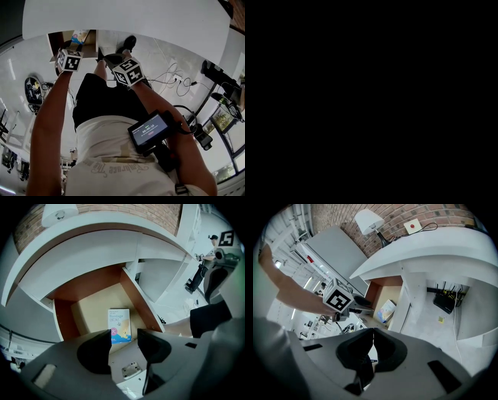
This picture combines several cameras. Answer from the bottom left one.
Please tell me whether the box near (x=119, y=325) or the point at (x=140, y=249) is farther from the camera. The box near (x=119, y=325)
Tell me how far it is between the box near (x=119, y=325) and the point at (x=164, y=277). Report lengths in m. 0.682 m
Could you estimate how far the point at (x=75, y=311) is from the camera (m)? 0.213 m
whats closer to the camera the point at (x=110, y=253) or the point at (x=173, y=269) The point at (x=110, y=253)
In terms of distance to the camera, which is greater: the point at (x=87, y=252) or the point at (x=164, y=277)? The point at (x=164, y=277)
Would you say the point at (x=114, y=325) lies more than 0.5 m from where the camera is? No
